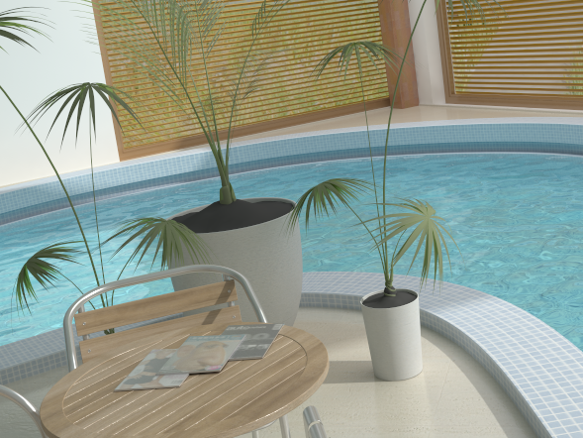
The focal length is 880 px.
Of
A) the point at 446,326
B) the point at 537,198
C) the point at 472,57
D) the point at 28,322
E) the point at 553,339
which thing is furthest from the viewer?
the point at 472,57

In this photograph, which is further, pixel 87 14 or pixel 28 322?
pixel 87 14

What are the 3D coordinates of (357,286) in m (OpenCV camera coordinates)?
(0.36, 0.36, 4.70)

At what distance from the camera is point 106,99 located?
3.13 meters

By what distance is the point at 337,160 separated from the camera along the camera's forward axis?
1044 centimetres

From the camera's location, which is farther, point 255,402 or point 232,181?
point 232,181

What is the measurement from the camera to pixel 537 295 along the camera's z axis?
16.8 feet

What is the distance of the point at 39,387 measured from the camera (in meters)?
4.22

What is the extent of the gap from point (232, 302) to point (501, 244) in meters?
3.55

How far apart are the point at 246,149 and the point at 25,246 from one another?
9.99 ft

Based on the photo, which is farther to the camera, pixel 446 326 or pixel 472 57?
pixel 472 57

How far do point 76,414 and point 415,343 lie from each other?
1.88 metres

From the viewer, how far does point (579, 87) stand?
1627 centimetres

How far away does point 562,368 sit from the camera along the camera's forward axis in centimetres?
338

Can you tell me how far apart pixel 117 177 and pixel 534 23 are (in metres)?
5.39

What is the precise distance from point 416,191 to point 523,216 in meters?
1.55

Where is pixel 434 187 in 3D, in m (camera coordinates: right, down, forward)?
(1.36, -0.30, 8.28)

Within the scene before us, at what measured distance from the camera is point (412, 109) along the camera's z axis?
12.1 m

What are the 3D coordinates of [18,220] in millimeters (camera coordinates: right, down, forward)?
(-2904, 7, 9561)

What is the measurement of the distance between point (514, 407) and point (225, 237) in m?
1.44

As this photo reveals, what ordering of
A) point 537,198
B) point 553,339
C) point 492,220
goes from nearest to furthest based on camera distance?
point 553,339
point 492,220
point 537,198

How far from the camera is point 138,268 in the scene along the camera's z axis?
23.0 ft

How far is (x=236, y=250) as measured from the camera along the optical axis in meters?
3.96
